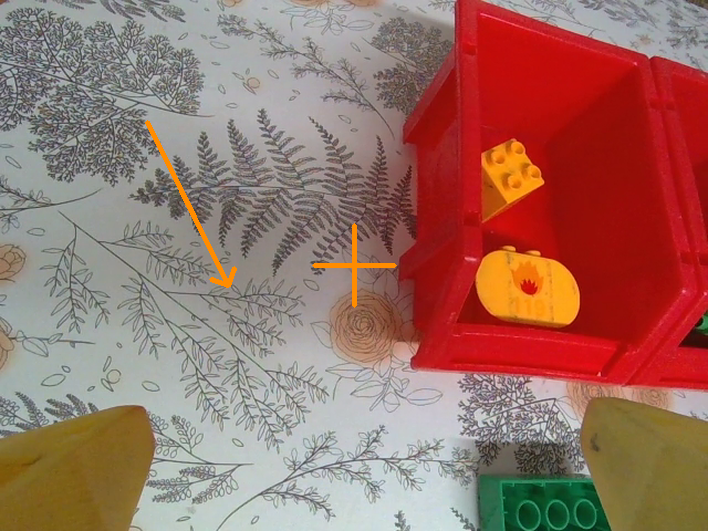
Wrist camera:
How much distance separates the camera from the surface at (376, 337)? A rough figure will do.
About 23 centimetres.
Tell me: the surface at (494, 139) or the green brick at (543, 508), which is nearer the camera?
The green brick at (543, 508).
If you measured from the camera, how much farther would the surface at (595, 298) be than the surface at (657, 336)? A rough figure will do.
About 3 centimetres.
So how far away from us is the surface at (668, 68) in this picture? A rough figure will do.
About 24 centimetres.
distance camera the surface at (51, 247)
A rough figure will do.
About 20 centimetres.
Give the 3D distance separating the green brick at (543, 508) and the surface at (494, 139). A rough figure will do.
About 22 centimetres.
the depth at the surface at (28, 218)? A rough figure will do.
About 20 centimetres.
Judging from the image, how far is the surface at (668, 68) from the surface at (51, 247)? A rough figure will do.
About 34 centimetres.
